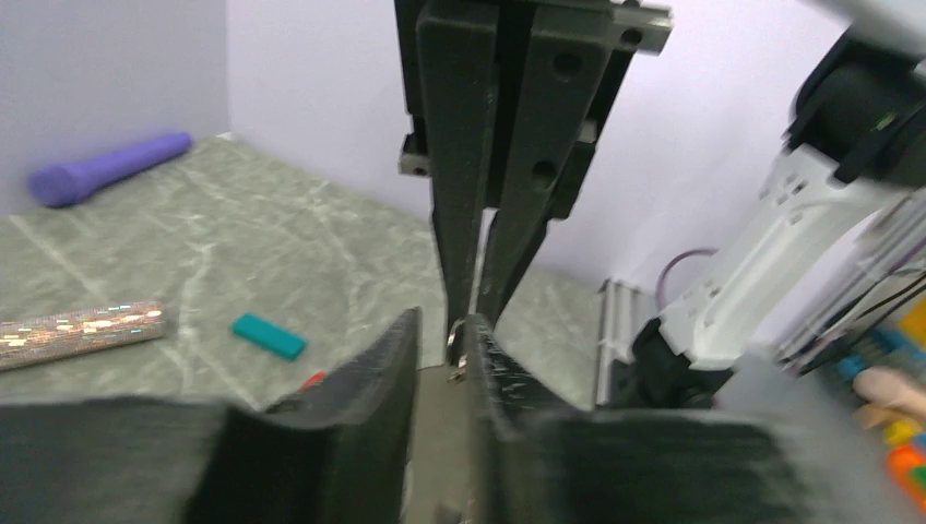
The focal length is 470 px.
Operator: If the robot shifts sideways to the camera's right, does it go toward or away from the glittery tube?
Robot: away from
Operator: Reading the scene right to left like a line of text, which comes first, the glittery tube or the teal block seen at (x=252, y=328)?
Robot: the teal block
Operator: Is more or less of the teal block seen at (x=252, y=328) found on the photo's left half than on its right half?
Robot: more
